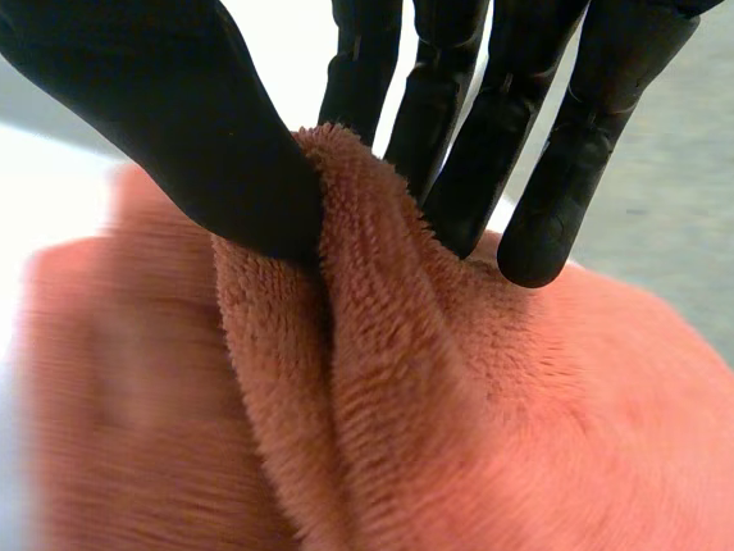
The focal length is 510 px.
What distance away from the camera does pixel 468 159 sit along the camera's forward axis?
133 millimetres

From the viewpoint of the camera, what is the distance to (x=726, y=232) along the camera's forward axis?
547mm

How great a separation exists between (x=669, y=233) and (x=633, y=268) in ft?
0.186

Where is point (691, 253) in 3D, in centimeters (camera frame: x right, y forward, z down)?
(37.4, 57.1, -2.6)

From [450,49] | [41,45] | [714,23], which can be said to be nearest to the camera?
[41,45]

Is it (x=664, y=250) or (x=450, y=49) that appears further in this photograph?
(x=664, y=250)

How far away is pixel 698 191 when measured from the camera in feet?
1.878

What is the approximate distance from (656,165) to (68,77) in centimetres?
68.5

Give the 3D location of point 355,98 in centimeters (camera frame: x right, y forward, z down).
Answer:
(-0.3, 15.1, -5.3)

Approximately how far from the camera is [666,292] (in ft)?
1.918

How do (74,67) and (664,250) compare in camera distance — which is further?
(664,250)

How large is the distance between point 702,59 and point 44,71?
0.725 m

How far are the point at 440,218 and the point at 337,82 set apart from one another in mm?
54

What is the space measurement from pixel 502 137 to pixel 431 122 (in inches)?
0.91

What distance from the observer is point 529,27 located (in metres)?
0.118

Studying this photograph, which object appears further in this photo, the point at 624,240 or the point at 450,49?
the point at 624,240

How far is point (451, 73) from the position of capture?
144 mm

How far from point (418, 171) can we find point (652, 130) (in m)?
0.603

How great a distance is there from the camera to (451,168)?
0.134m

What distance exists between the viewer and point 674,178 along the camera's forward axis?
59.4cm

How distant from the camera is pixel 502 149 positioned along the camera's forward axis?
5.23 inches

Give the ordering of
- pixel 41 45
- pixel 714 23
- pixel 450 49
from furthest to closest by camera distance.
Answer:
pixel 714 23 → pixel 450 49 → pixel 41 45

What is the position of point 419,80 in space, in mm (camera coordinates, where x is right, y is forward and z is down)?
(15, 145, -56)
